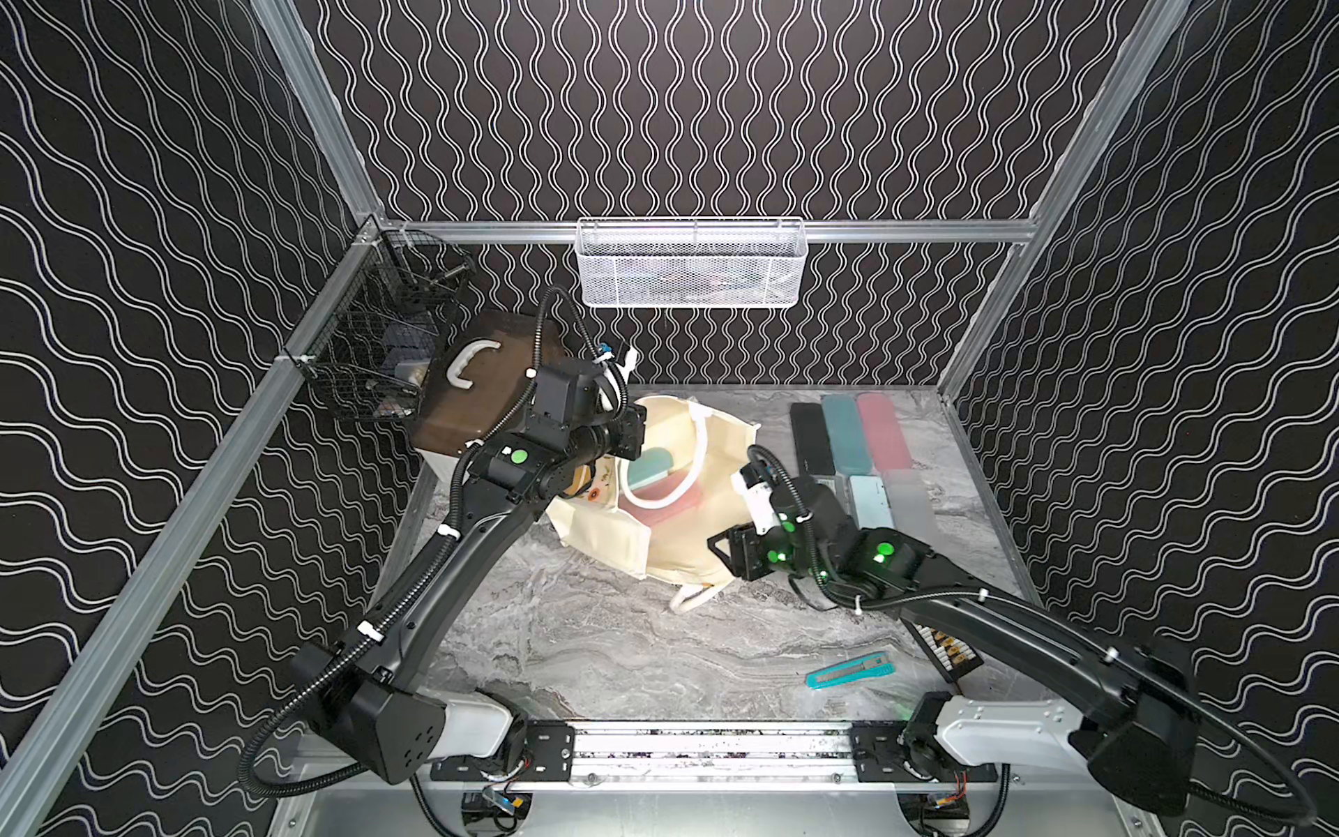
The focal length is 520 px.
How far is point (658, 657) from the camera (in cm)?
85.0
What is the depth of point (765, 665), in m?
0.841
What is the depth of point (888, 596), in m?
0.519
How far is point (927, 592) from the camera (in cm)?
50.1
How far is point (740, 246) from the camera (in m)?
0.598
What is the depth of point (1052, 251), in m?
0.936
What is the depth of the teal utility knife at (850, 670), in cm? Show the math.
Endpoints: (805, 679), (894, 661)
Physical span ≈ 14.7 cm
Span in the image = √((894 − 805)² + (679 − 661)²) = 91 px
Depth = focal length × physical span / span in the image = 520 × 14.7 / 91 = 84.0 cm
